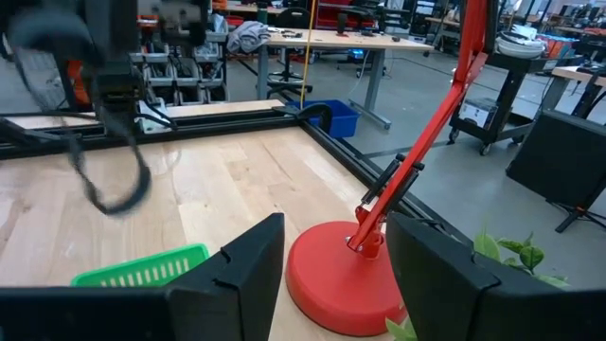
How far to the side of the end effector does the green plant at [531, 255] lie? Answer in cm. Answer: Right: 14.7 cm
Going 10 cm along the direction the fingers point: short of the green plant at [531, 255] still? (yes/no) Answer: No
